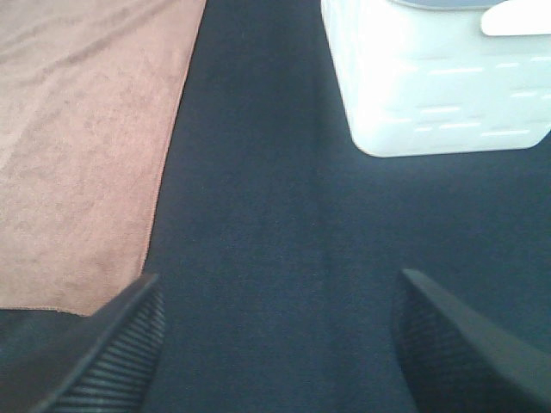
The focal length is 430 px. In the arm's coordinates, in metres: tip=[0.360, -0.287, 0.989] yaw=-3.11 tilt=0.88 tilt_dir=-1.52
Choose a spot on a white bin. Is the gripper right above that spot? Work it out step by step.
White bin: at (434, 77)
Where the gripper would land: (274, 391)
Error right in the image ~ 0.136 m
Error up in the image ~ 0.232 m
Image right, in the arm's axes = (cos(yaw), sin(yaw)) = (cos(-3.11), sin(-3.11)) = (-1.000, -0.032)
Image up, in the arm's axes = (-sin(yaw), cos(yaw)) = (0.032, -1.000)
Move = error right * image right + error up * image up = 0.136 * (-1.000, -0.032) + 0.232 * (0.032, -1.000) = (-0.129, -0.236) m
Target = tip + move = (0.360, -0.287) + (-0.129, -0.236) = (0.231, -0.523) m
Distance to move = sqrt((-0.129)**2 + (-0.236)**2) = 0.269 m
Lined up (within 0.02 m)? 0.269 >= 0.02, so no
